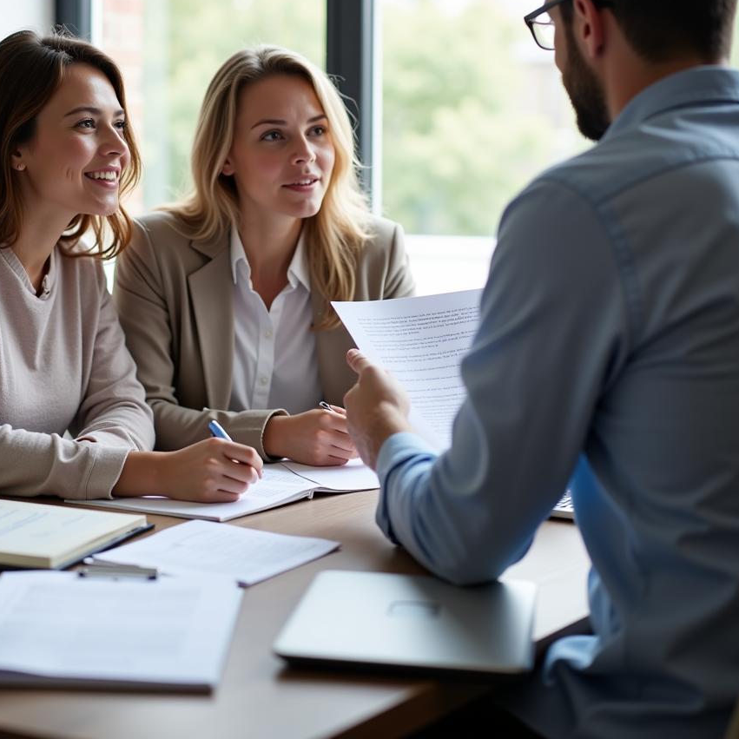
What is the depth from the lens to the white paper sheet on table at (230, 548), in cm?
136.7
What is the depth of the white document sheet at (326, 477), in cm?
181.1
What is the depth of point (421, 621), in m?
1.11
